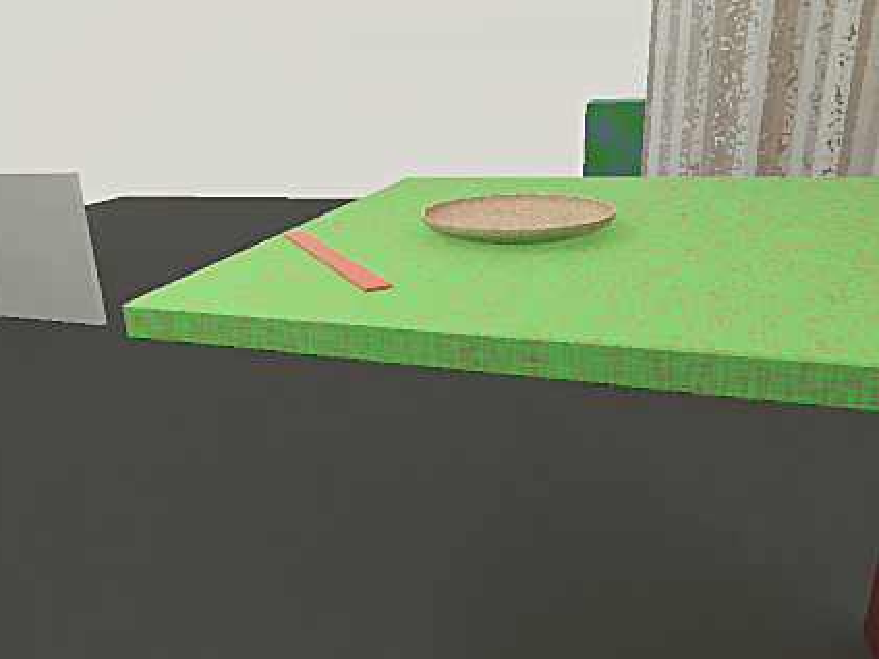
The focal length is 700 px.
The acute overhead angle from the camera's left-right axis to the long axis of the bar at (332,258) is 63°.
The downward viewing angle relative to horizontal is 20°.
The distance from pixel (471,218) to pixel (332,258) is 20.7 centimeters.
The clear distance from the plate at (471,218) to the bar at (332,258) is 9.7 centimeters.
